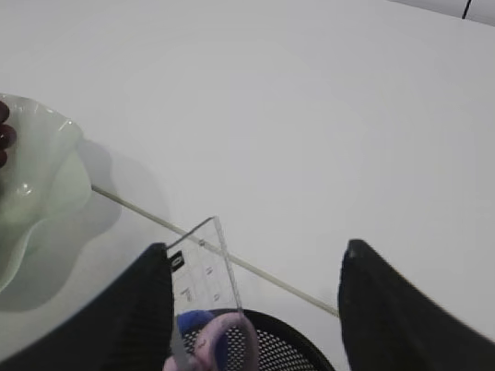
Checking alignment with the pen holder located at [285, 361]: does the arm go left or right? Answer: right
